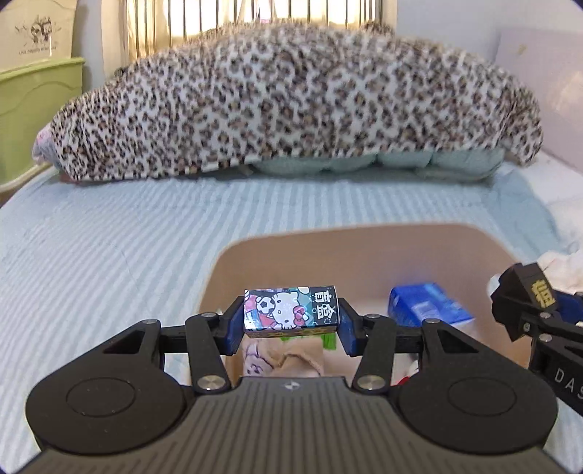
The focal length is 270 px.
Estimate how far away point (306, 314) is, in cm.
13.1
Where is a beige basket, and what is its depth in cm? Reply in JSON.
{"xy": [364, 241], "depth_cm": 27.4}
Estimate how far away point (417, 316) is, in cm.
24.1
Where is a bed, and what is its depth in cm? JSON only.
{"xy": [109, 233], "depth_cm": 43.3}
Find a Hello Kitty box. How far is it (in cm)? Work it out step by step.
Location: (290, 308)
Endpoints: (289, 287), (292, 336)
Apparent size = sqrt((292 - 289)^2 + (336 - 287)^2) = 49 px
Physical size ≈ 2.5 cm
Depth = focal length * physical size / apparent size = 270 * 2.5 / 49 = 13.8 cm
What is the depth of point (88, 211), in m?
0.507
